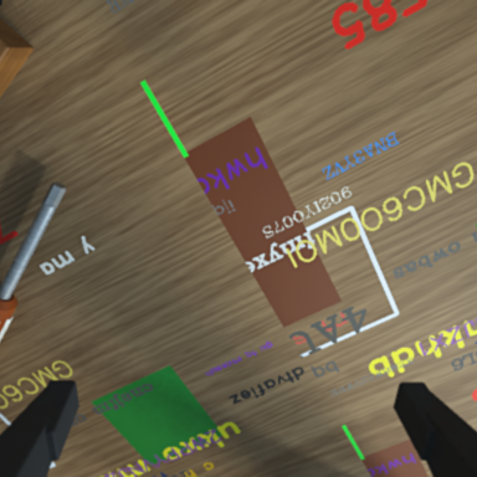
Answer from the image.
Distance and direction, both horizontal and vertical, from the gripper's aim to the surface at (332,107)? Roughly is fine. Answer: 4 centimeters right and 8 centimeters up
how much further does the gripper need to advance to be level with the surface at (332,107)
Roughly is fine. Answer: Around 9 centimeters
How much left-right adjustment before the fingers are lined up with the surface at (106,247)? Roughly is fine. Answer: 6 centimeters left
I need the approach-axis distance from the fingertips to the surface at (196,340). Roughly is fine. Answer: Around 9 centimeters
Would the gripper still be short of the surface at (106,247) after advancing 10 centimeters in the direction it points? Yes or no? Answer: No
